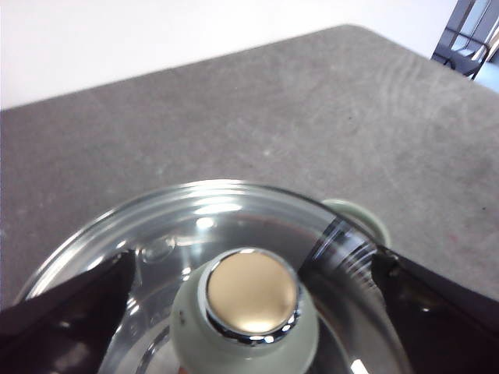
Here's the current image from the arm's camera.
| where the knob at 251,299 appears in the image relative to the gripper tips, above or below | below |
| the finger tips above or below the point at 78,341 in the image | above |
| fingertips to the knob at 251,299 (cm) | 3 |
